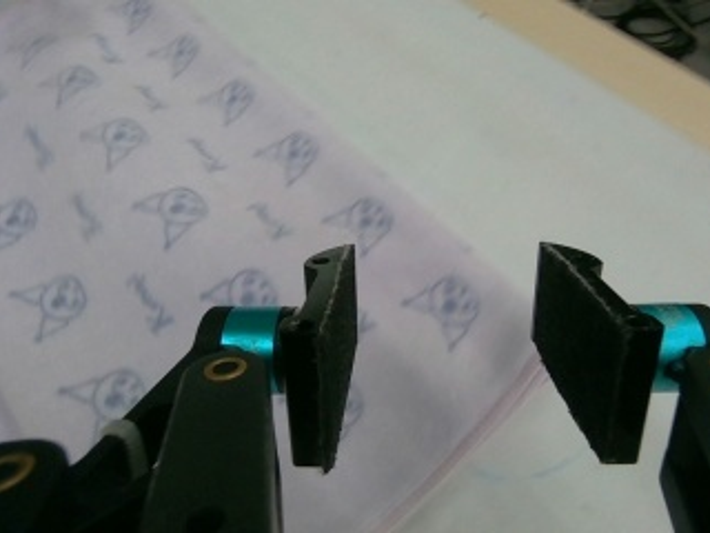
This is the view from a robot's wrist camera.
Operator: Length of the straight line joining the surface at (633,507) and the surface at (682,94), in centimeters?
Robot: The distance is about 23.9 centimeters.
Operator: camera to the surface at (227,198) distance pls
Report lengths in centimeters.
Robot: 23.9 centimeters, roughly.
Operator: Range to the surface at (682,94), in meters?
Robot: About 0.272 meters from the camera.
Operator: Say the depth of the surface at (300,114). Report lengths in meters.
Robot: Estimated at 0.264 meters.
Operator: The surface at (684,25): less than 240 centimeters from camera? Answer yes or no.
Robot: yes
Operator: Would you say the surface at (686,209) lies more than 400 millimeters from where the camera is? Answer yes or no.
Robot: no
